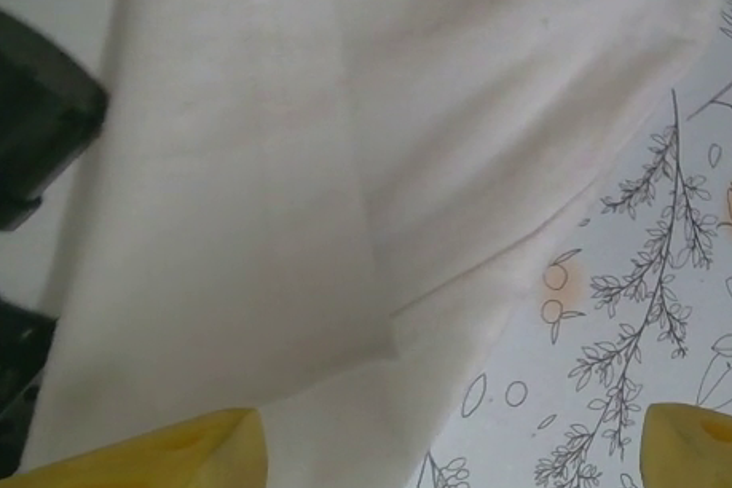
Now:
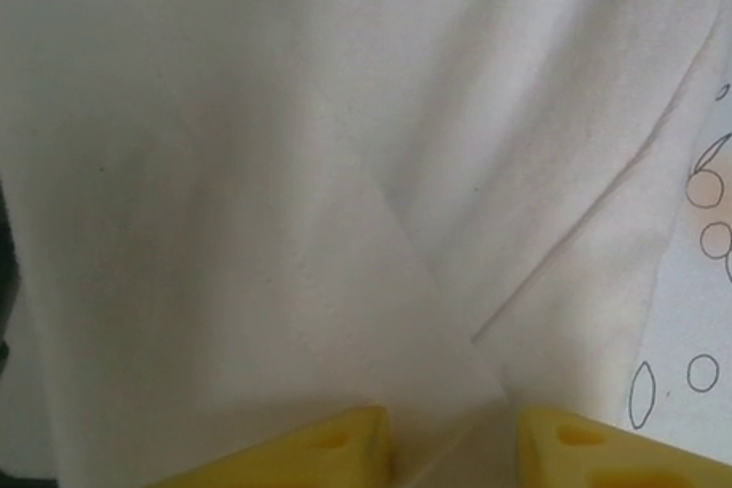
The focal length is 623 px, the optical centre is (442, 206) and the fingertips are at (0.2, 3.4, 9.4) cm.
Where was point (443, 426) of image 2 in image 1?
[348, 353]
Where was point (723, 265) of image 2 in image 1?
[550, 328]
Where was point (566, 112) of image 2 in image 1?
[496, 193]
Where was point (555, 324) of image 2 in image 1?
[443, 323]
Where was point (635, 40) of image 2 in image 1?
[551, 169]
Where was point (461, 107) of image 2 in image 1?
[435, 164]
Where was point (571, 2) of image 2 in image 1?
[523, 130]
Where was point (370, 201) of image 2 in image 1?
[354, 199]
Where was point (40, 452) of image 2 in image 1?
[33, 290]
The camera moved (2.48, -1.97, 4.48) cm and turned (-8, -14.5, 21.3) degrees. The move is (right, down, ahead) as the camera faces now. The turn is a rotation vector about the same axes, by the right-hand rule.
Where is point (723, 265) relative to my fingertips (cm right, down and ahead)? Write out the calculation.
In image 1: (550, 328)
Lens distortion: small
With the camera's turn undone = (550, 328) rotated by (8, 14.5, -21.3) degrees = (742, 166)
Disparity in y = 166 − 265 = -99 px
Pixels from centre = 166 − 206 = -40 px
Depth = (focal length × move down − pixels from centre × move ahead) / disparity = (623 × (-1.97) − (-40) × 4.48) / (-99) = (-1227.31 − (-179.2)) / (-99) = -1048.11 / (-99) = 10.6 cm
Right of the camera = (x − centre x) × depth / focal length = (723 − 442) × 10.6 / 623 = 4.8 cm
Down from the camera = (y − centre y) × depth / focal length = (265 − 206) × 10.6 / 623 = 1.0 cm
From the fingertips = (right, down, depth) − fingertips = (4.8, 1.0, 10.6) − (0.2, 3.4, 9.4) = (4.6, -2.4, 1.2) cm
Between the fingers? no
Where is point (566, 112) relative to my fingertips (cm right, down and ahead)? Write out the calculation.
In image 1: (496, 193)
Lens distortion: small
With the camera's turn undone = (496, 193) rotated by (8, 14.5, -21.3) degrees = (635, 53)
Disparity in x = 635 − 566 = 69 px
Pixels from centre = 635 − 442 = 193 px
Depth = (focal length × move right − pixels from centre × move ahead) / disparity = (623 × 2.48 − 193 × 4.48) / 69 = (1545.04 − 864.64) / 69 = 680.4 / 69 = 9.9 cm
Right of the camera = (x − centre x) × depth / focal length = (566 − 442) × 9.9 / 623 = 2.0 cm
Down from the camera = (y − centre y) × depth / focal length = (112 − 206) × 9.9 / 623 = -1.5 cm
From the fingertips = (right, down, depth) − fingertips = (2.0, -1.5, 9.9) − (0.2, 3.4, 9.4) = (1.8, -4.9, 0.5) cm
Between the fingers? no
